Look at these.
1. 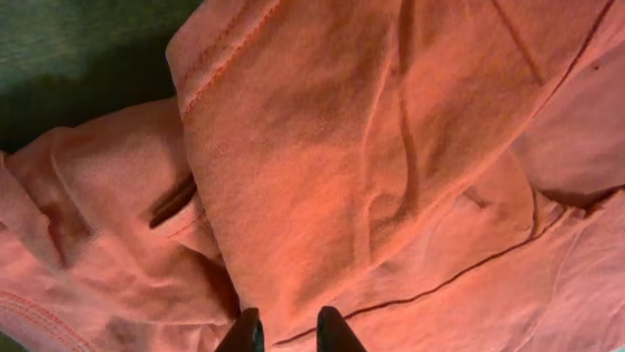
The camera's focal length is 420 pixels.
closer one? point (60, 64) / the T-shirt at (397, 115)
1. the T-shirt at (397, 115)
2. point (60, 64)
2.
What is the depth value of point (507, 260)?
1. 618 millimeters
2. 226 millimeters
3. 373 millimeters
2.
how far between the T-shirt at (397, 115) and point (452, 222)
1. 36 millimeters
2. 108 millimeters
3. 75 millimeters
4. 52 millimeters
3.
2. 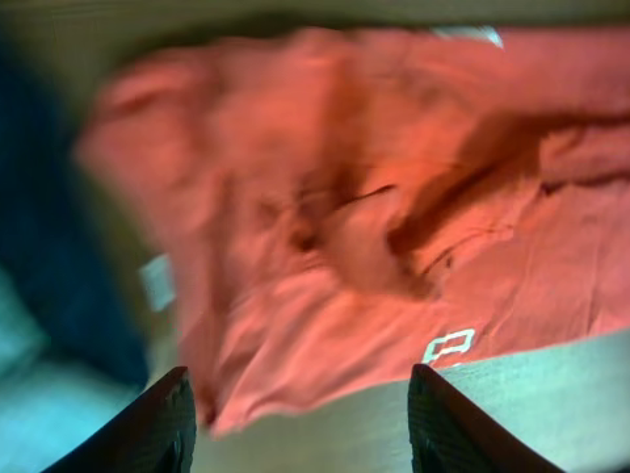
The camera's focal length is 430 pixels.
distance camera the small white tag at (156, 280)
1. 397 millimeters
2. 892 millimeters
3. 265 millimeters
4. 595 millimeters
3.
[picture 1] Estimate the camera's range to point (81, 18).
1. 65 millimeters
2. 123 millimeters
2.
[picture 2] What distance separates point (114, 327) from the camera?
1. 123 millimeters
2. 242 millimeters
2.
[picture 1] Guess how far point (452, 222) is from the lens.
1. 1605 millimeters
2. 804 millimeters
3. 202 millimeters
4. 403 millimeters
3.
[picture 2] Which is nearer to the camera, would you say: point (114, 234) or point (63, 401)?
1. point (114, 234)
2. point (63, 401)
2.
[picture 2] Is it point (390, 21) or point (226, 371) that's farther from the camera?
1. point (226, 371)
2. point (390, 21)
1.
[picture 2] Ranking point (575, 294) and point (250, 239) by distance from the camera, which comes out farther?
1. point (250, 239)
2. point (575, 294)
2.
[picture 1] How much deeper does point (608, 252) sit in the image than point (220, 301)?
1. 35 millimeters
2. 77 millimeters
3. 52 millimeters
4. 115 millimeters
2.
